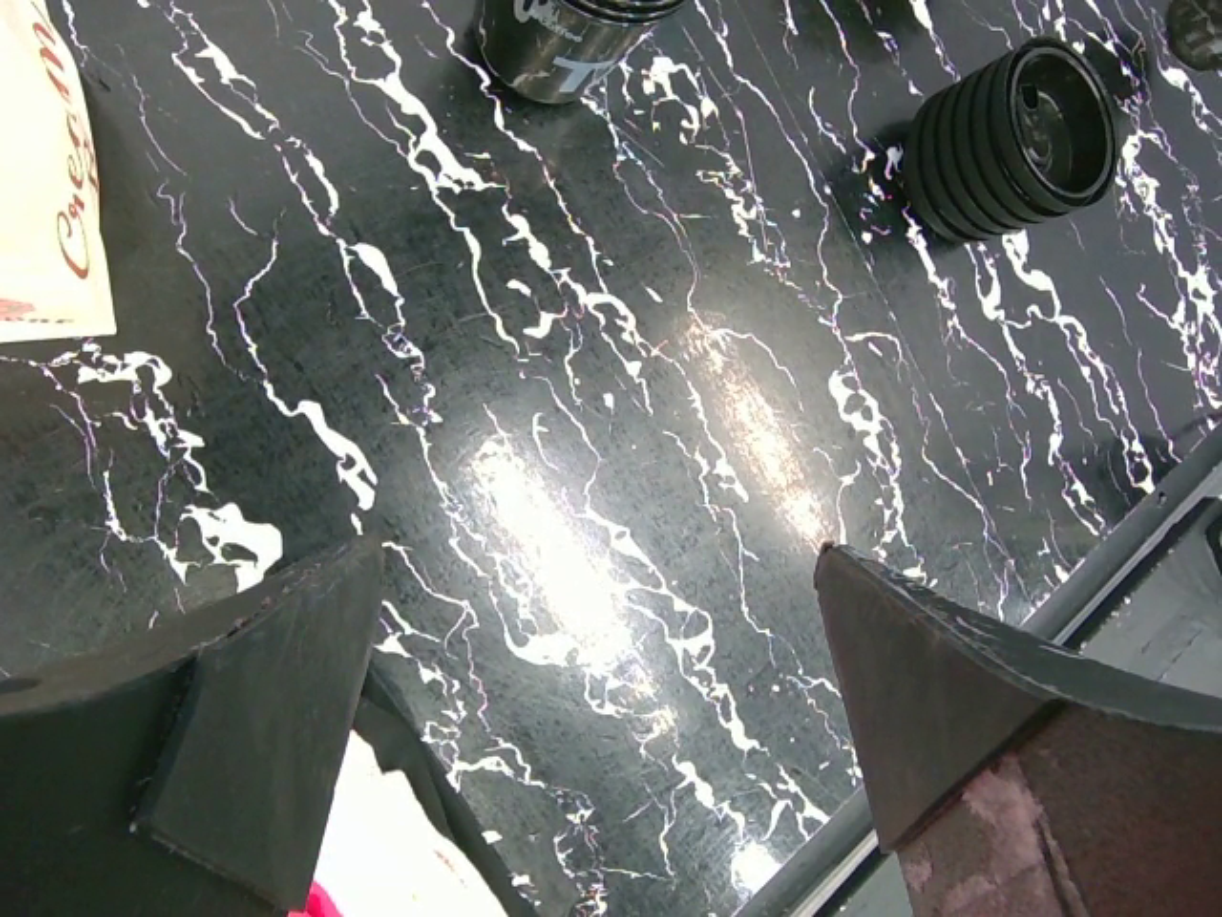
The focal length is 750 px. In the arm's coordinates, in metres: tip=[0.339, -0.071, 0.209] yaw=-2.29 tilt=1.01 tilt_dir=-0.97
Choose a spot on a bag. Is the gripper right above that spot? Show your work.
Bag: at (52, 258)
Spot straight below the gripper: (446, 545)
Offset right in the picture ≈ -0.134 m
Offset up in the picture ≈ 0.088 m
Picture right, in the arm's axes = (cos(yaw), sin(yaw)) = (cos(-2.29), sin(-2.29)) = (-0.659, -0.752)
Picture up, in the arm's axes = (-sin(yaw), cos(yaw)) = (0.752, -0.659)
Move = offset right * picture right + offset up * picture up = -0.134 * (-0.659, -0.752) + 0.088 * (0.752, -0.659) = (0.154, 0.043) m
New position = tip + move = (0.339, -0.071) + (0.154, 0.043) = (0.493, -0.028) m
Length of the move = sqrt(0.154^2 + 0.043^2) = 0.160 m
Lined up (within 0.02 m)? 0.160 >= 0.02, so no
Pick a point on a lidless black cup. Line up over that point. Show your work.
Lidless black cup: at (1012, 148)
Spot straight below the gripper: (446, 545)
Offset right in the picture ≈ 0.256 m
Offset up in the picture ≈ 0.198 m
Picture right, in the arm's axes = (cos(yaw), sin(yaw)) = (cos(-2.29), sin(-2.29)) = (-0.659, -0.752)
Picture up, in the arm's axes = (-sin(yaw), cos(yaw)) = (0.752, -0.659)
Move = offset right * picture right + offset up * picture up = 0.256 * (-0.659, -0.752) + 0.198 * (0.752, -0.659) = (-0.020, -0.323) m
New position = tip + move = (0.339, -0.071) + (-0.020, -0.323) = (0.319, -0.394) m
Length of the move = sqrt((-0.020)^2 + (-0.323)^2) = 0.324 m
Lined up to begin with (within 0.02 m)? 0.324 >= 0.02, so no
